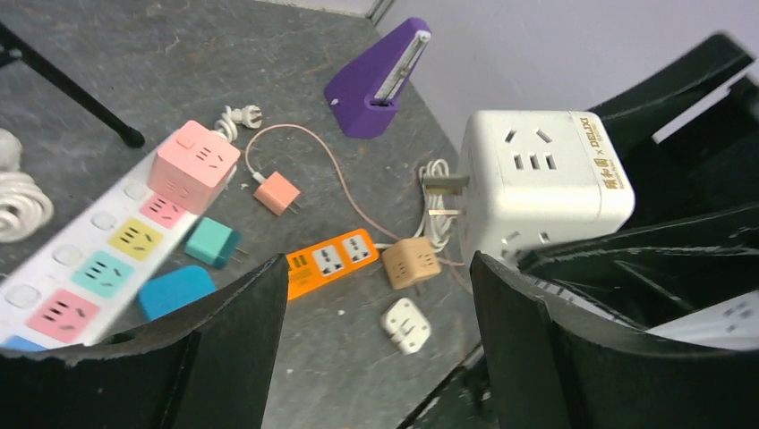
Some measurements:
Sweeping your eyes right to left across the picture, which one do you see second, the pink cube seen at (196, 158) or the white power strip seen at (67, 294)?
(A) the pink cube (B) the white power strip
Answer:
(B) the white power strip
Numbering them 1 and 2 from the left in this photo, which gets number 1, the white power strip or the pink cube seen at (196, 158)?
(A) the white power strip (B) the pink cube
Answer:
(A) the white power strip
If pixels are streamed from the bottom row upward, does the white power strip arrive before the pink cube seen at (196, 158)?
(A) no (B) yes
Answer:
(B) yes
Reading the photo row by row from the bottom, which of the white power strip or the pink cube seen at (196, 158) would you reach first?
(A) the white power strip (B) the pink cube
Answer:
(A) the white power strip
